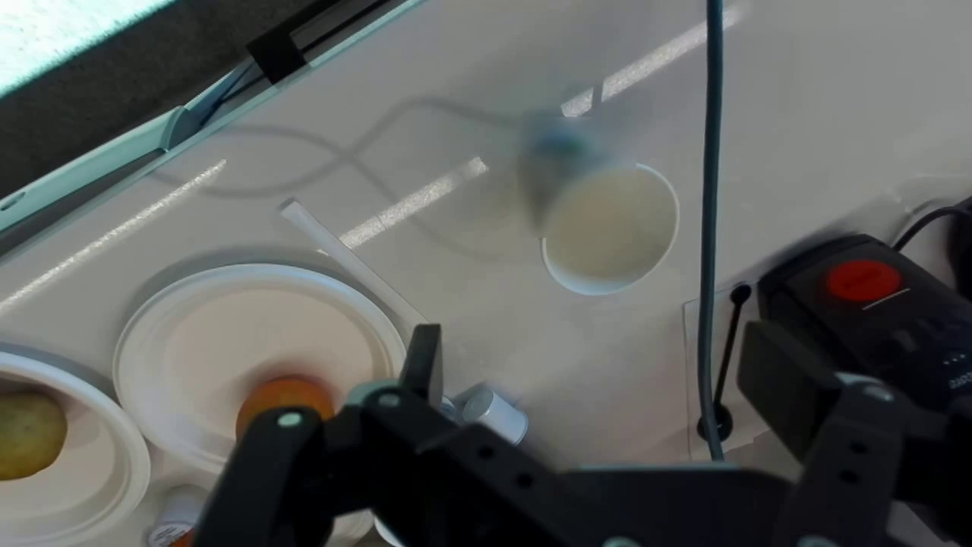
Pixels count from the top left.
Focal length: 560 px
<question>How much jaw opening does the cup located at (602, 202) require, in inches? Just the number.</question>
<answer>3.4</answer>
